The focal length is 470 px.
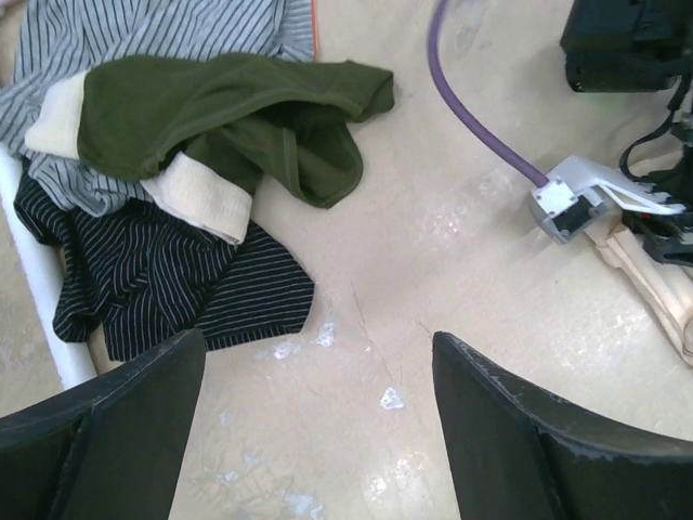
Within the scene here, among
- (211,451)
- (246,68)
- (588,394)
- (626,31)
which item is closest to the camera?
(626,31)

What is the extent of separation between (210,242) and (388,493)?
0.232m

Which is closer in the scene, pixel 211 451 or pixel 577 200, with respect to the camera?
pixel 577 200

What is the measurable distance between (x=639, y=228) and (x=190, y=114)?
29.3cm

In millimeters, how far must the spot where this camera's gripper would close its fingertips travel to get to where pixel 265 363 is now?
232

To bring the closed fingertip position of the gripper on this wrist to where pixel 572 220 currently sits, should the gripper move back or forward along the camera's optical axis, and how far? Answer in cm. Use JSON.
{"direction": "forward", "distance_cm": 13.7}

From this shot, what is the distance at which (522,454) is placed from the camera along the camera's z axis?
0.254 feet

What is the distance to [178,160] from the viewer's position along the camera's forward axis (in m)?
0.299

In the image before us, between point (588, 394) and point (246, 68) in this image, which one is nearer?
point (246, 68)

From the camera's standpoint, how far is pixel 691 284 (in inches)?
12.96

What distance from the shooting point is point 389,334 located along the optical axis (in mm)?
355

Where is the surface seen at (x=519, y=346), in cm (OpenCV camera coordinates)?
(12.6, 6.3, 34.3)

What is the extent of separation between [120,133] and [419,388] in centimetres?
28.5

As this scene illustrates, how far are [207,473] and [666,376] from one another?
353 millimetres

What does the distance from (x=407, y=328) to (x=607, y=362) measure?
0.474 ft

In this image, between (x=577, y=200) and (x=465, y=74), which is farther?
(x=465, y=74)

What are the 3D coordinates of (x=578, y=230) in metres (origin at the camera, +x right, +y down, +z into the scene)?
(0.142, -0.018, 0.288)

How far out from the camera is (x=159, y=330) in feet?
1.156

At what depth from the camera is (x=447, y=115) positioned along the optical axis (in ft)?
1.151

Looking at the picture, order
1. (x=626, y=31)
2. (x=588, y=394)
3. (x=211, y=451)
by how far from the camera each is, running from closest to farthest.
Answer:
1. (x=626, y=31)
2. (x=588, y=394)
3. (x=211, y=451)

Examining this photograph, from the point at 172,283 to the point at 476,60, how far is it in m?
0.281

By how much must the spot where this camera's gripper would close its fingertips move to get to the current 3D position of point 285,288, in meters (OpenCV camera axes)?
(-0.037, -0.003, 0.205)

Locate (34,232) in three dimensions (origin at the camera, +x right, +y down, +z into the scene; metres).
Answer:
(-0.243, -0.021, 0.357)

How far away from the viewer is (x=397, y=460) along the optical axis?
353 millimetres

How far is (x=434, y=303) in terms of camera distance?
0.351 metres

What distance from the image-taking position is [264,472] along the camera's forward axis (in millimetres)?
366

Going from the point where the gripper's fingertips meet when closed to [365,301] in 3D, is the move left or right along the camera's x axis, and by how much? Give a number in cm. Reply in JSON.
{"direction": "right", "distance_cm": 2.4}
